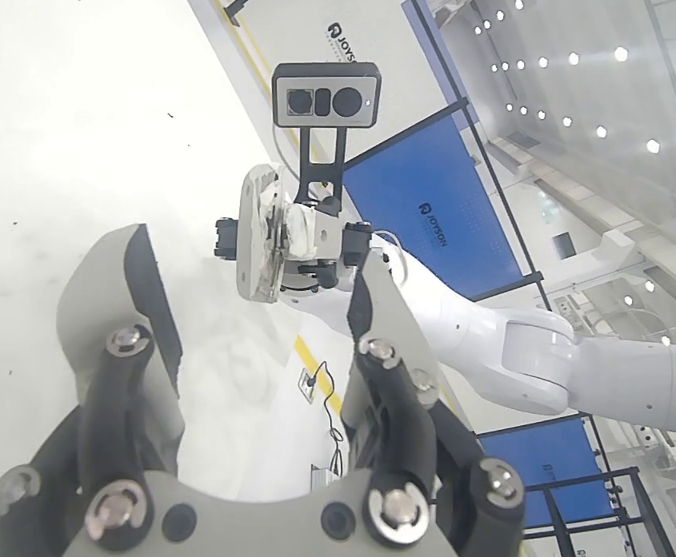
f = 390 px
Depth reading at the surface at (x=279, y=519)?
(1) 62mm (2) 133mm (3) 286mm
(1)
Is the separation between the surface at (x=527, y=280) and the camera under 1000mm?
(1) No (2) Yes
(1)
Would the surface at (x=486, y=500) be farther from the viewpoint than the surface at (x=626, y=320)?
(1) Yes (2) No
(2)
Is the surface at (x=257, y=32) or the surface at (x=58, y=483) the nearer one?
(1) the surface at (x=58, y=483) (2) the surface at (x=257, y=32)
(1)
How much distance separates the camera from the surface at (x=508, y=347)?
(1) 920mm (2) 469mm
(2)
